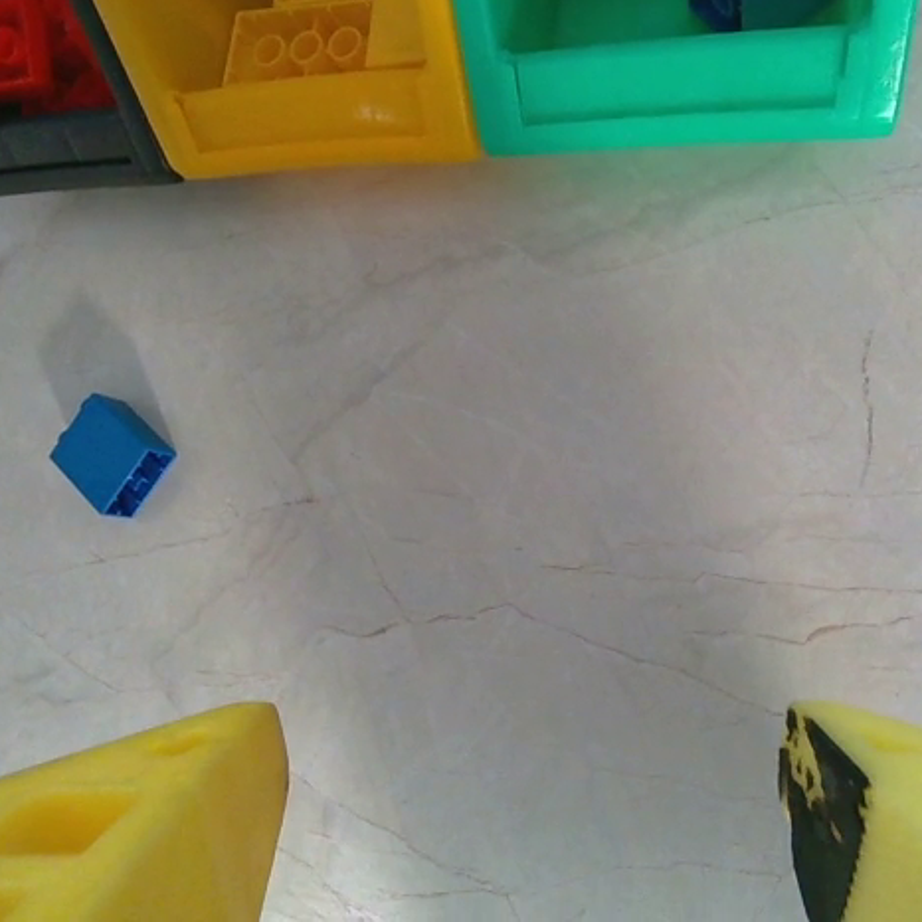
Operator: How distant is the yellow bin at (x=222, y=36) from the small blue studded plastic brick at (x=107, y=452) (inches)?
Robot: about 6.3 inches
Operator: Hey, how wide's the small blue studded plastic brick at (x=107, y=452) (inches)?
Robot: about 1.6 inches
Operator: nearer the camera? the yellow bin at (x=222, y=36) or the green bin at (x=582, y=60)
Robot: the green bin
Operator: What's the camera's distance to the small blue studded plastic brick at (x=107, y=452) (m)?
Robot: about 0.291 metres
